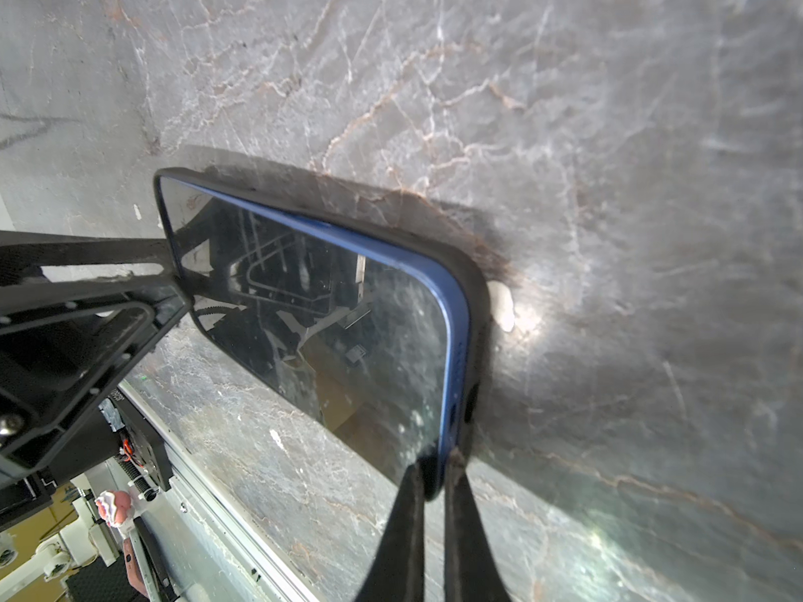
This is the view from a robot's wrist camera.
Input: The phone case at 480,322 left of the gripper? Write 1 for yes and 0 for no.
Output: 0
